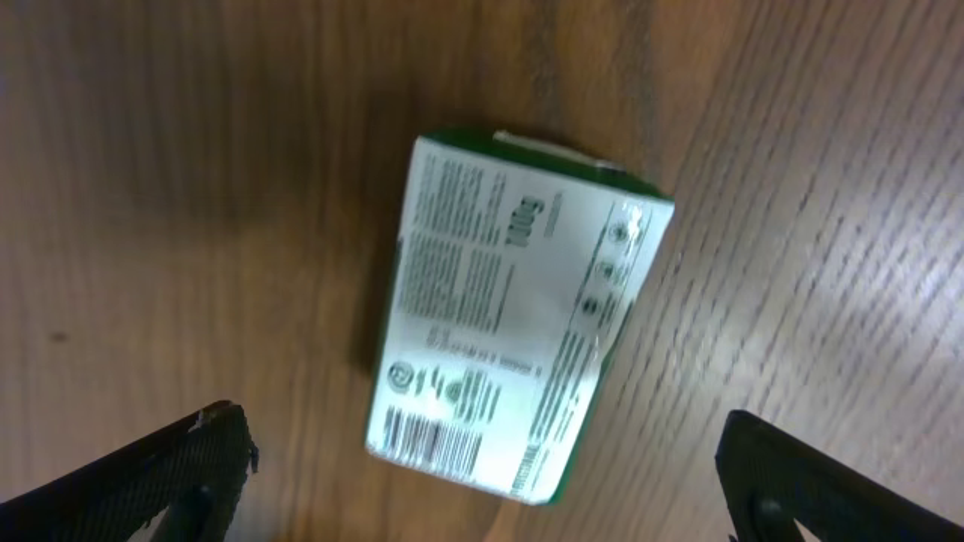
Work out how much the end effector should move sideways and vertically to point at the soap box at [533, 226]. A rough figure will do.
Right: 12 millimeters, up: 36 millimeters.
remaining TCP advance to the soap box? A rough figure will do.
26 millimeters.
